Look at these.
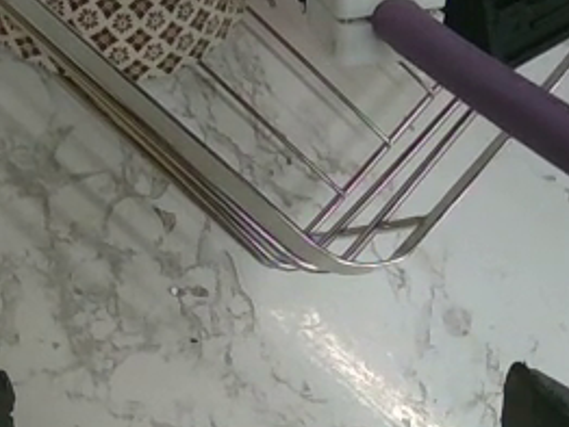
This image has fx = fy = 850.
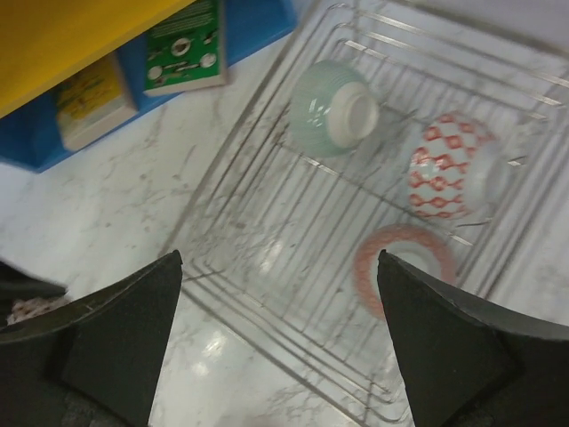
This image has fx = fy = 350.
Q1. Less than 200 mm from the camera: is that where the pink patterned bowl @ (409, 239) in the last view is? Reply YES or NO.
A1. NO

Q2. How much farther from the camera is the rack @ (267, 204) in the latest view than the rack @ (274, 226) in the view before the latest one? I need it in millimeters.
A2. 257 mm

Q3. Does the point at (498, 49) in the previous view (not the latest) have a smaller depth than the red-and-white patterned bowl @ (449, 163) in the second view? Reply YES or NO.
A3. YES

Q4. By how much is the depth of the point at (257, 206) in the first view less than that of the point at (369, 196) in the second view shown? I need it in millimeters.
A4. 226 mm

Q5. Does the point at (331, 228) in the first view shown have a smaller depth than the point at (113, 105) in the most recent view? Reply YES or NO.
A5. YES

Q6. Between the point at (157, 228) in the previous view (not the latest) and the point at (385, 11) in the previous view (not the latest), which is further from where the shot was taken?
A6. The point at (157, 228) in the previous view (not the latest)

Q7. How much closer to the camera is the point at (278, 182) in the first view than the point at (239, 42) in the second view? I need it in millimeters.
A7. 189 mm

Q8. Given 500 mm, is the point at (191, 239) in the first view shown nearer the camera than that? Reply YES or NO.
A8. YES

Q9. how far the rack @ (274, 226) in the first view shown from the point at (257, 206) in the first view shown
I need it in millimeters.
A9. Roughly 7 mm

